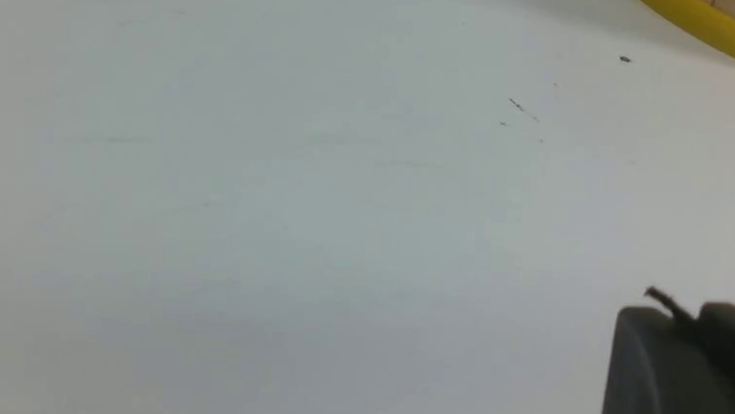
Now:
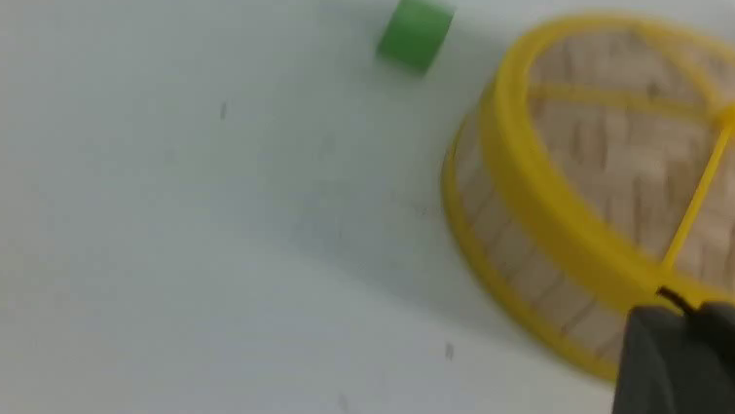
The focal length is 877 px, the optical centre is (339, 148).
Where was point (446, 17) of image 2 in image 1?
out of view
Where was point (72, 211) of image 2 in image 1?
out of view
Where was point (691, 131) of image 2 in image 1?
out of view
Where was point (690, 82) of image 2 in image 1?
out of view
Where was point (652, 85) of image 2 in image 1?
out of view
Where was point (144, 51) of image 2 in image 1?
out of view
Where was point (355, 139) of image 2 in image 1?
out of view
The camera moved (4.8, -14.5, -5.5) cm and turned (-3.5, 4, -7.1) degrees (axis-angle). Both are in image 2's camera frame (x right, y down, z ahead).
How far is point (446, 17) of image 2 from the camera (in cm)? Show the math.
In image 1: out of view, so can't triangulate
Depth by eye ≈ 53.1 cm
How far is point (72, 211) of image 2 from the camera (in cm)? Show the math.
In image 1: out of view, so can't triangulate
Depth by eye ≈ 39.9 cm
